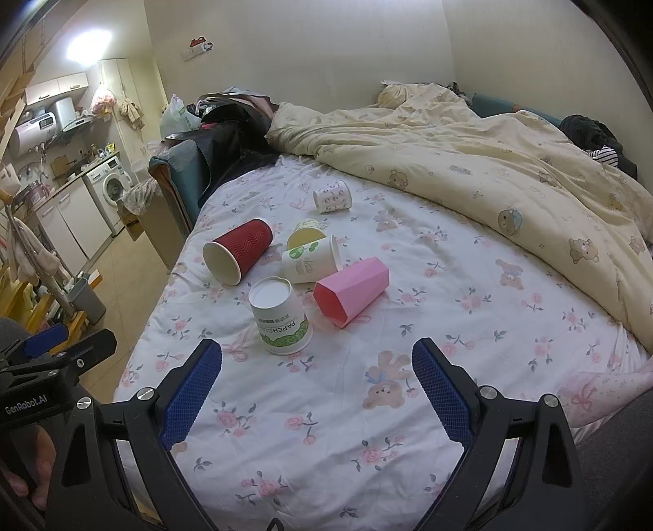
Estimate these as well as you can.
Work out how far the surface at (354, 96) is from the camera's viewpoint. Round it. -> 131 centimeters
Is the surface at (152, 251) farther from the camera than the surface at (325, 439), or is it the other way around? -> the surface at (152, 251)
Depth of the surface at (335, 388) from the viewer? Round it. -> 26 centimeters
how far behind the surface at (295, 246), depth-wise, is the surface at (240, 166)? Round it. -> 52 centimeters
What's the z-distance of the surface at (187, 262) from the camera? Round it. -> 47 centimeters
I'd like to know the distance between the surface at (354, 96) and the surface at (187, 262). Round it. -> 147 centimeters
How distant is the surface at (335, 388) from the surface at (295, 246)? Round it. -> 23 centimeters
